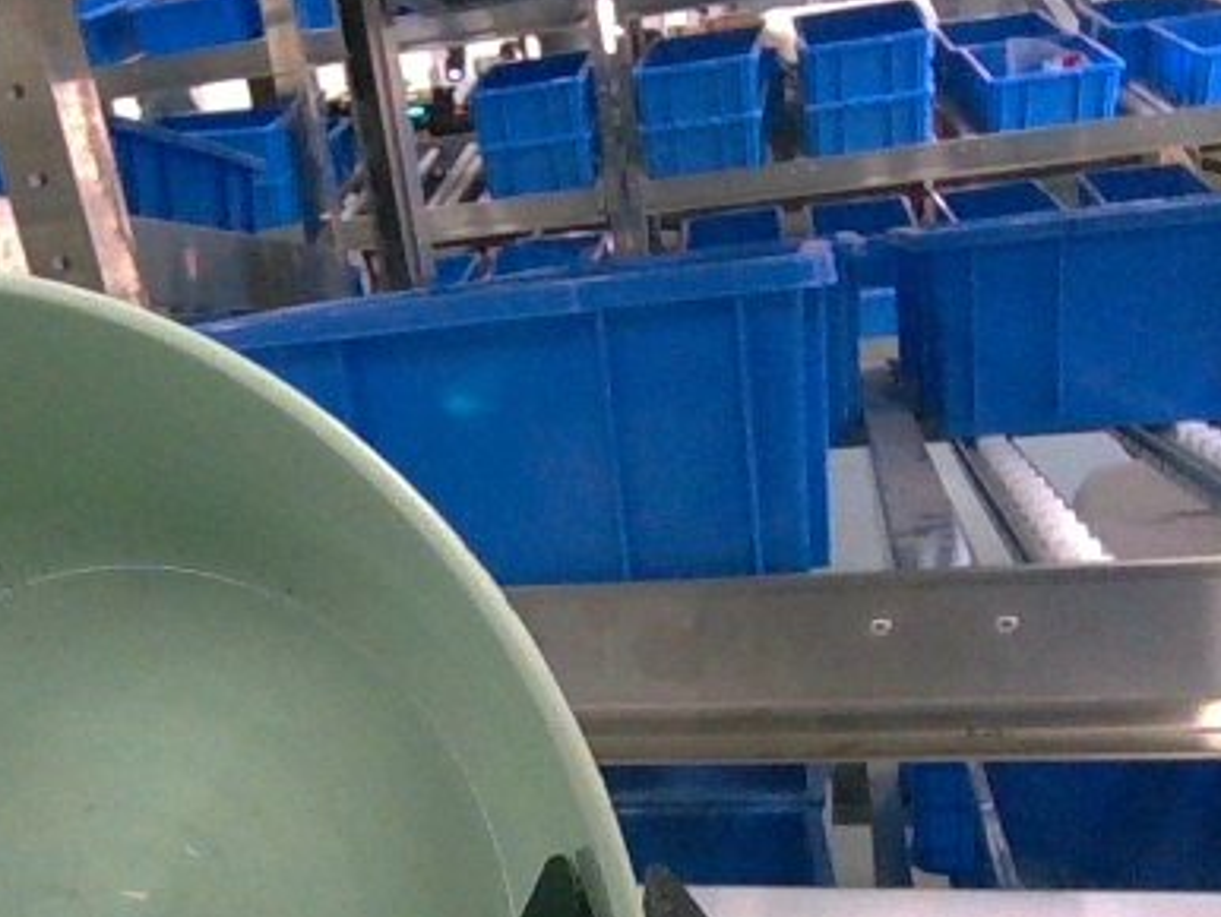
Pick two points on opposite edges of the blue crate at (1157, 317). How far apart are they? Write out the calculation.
Real span ~ 16.2 cm
Opposite edges: (1148, 204), (1167, 422)
Apparent span = sqrt((1167 - 1148)**2 + (422 - 204)**2) = 219 px
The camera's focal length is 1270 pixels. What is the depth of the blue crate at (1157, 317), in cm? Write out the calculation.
Distance from the camera = focal length * real span / apparent span = 1270 * 16.2 / 219 = 93.9 cm
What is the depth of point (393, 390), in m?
0.660
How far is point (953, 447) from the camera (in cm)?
100.3
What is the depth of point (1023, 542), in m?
0.752
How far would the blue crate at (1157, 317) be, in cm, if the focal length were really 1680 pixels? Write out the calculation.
Distance from the camera = focal length * real span / apparent span = 1680 * 16.2 / 219 = 124.3 cm
